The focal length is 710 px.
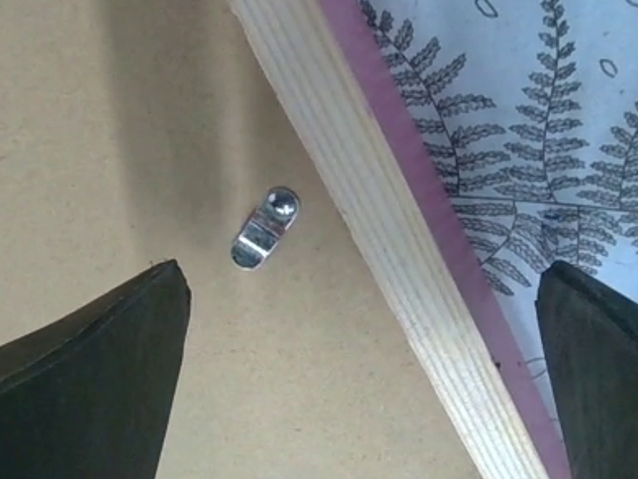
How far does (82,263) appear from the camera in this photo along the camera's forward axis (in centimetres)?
17.7

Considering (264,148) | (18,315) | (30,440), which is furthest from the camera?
(18,315)

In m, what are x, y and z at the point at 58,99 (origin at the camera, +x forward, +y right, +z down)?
(0.159, -0.058, -0.031)

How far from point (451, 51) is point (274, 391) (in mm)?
97

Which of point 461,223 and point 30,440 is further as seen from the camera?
point 461,223

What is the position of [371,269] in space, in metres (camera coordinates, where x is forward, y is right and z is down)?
(0.156, 0.012, 0.006)

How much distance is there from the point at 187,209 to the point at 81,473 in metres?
0.07

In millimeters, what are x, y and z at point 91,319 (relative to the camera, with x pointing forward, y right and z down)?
(111, -34, 12)

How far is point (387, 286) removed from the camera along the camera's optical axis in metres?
0.15

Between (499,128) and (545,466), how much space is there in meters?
0.08

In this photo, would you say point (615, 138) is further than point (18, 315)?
No

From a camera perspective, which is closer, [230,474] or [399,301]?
[399,301]

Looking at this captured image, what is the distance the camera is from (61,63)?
0.508 ft

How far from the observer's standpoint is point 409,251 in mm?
140

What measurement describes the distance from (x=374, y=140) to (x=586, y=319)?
49 millimetres

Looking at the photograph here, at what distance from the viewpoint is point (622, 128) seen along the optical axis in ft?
0.44

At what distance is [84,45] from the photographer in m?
0.15

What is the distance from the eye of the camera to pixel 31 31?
0.15m

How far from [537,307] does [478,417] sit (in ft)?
0.09

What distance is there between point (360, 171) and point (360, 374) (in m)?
0.06

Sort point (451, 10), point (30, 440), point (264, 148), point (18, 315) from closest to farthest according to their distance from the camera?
point (30, 440)
point (451, 10)
point (264, 148)
point (18, 315)

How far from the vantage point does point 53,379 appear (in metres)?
0.09

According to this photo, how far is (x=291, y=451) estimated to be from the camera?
195mm
